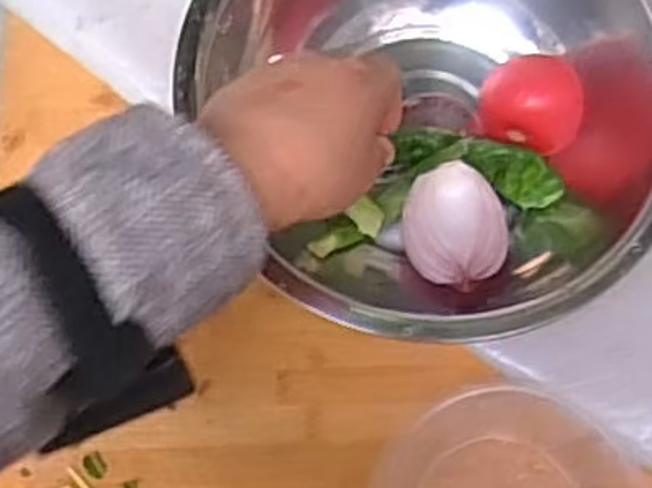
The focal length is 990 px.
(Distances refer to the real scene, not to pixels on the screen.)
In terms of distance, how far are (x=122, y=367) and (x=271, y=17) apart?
0.26 m

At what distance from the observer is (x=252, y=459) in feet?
1.91

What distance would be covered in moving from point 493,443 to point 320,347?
0.12 m

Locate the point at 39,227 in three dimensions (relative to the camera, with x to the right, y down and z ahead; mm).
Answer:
(-94, -5, 330)

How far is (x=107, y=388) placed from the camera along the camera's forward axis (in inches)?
14.29

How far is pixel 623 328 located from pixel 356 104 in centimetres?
24.8

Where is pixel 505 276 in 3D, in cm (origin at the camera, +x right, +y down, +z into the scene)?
(10.5, 1.9, 57.2)

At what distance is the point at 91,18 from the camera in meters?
0.65

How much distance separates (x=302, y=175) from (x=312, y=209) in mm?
18

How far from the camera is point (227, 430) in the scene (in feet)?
1.93

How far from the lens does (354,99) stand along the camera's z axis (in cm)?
42.0

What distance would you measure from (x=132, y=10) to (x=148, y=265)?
14.19 inches

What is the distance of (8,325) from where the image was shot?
0.31m

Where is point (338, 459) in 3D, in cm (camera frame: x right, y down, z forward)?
(0.7, 12.6, 57.0)

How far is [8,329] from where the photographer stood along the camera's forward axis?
12.34 inches

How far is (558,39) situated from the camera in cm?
57.0

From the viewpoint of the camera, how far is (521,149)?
0.58 m

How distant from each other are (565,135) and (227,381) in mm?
251
